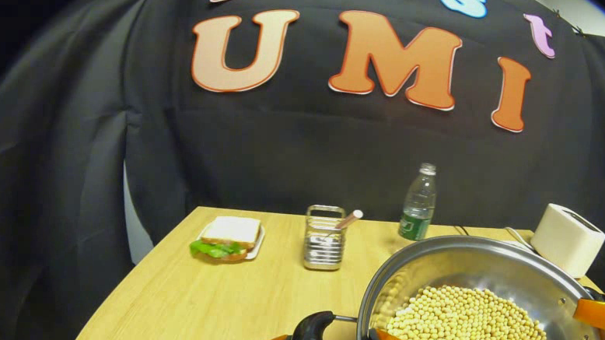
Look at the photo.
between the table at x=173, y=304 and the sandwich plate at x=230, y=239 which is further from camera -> the sandwich plate
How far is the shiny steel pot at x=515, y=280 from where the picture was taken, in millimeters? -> 178 millimeters
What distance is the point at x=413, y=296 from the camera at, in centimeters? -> 19.9 centimeters
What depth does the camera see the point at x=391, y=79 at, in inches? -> 24.9 inches
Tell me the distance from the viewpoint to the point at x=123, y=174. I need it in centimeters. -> 67.8 centimeters
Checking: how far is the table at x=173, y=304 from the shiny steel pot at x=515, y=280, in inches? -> 19.2 inches
